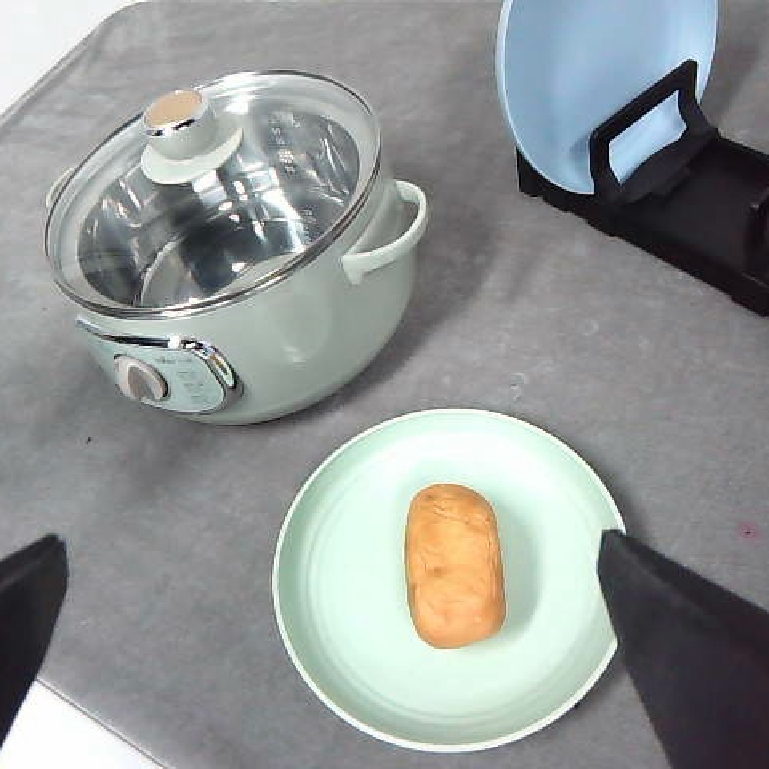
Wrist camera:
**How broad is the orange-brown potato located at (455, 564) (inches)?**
The real width of the orange-brown potato located at (455, 564) is roughly 2.0 inches.

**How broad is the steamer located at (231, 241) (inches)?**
The real width of the steamer located at (231, 241) is roughly 8.8 inches.

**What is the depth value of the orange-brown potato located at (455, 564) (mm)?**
The orange-brown potato located at (455, 564) sits 375 millimeters from the camera.

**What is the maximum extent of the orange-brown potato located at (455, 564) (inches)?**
Tip to tip, the orange-brown potato located at (455, 564) measures about 3.4 inches.

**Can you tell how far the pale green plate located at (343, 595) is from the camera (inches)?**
In camera coordinates, the pale green plate located at (343, 595) has a depth of 16.9 inches.

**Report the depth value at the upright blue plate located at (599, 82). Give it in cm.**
From the lens, the upright blue plate located at (599, 82) is about 54.2 centimeters away.

